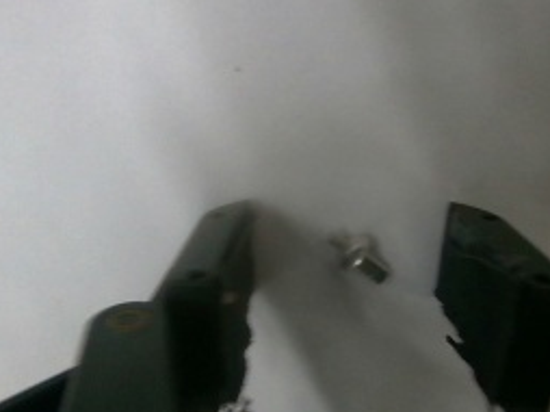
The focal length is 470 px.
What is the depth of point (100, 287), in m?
0.112
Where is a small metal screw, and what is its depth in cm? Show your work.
Pixel: (356, 246)
Edges: (347, 235), (373, 280)
Apparent size = sqrt((373 - 347)^2 + (280 - 235)^2) = 52 px
Physical size: about 1.2 cm
Depth = focal length * physical size / apparent size = 470 * 1.2 / 52 = 10.8 cm
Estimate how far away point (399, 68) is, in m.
0.100
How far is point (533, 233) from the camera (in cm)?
10.8
